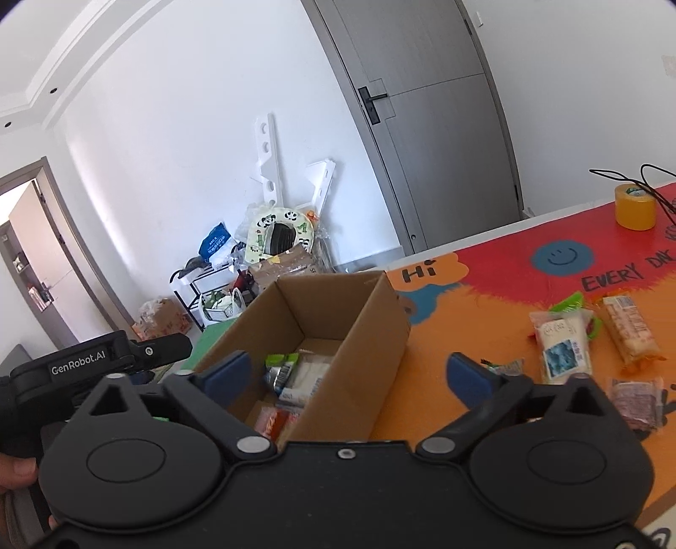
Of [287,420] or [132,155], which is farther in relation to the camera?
[132,155]

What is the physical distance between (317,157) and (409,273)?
1510 mm

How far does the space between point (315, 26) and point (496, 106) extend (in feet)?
3.809

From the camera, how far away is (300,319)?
1.353 feet

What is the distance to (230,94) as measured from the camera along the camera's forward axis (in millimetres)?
1605

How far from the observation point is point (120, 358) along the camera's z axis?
129 mm

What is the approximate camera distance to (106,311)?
225.6 centimetres

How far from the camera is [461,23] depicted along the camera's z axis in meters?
1.296

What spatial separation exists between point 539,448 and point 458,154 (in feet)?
6.398

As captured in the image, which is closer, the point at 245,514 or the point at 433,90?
the point at 245,514

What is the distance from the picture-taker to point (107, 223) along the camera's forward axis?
6.820ft

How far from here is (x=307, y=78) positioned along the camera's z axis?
61.19 inches

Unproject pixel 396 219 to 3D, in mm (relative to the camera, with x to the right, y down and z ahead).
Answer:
(309, -373, 1960)

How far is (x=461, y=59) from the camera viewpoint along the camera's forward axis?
1.421 metres

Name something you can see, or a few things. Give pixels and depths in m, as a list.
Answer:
- bench [465,321]: 0.353 m
- cardboard box [338,304]: 0.364 m

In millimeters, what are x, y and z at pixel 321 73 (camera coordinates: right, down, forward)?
(-145, -1181, 1537)

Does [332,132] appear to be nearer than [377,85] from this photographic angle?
No

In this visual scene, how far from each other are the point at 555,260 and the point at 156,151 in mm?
2315
